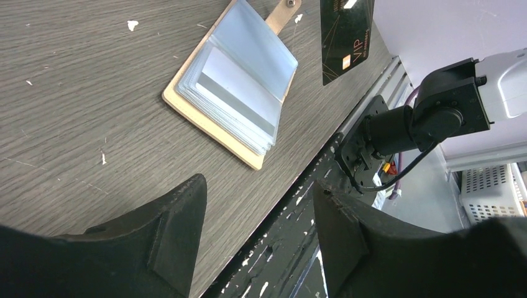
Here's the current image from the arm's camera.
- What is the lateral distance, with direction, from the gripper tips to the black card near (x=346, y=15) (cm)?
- Right: 6.2 cm
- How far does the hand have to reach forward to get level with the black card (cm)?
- Around 11.4 cm
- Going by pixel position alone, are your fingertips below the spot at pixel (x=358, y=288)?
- No
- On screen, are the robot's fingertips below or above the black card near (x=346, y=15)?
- Below
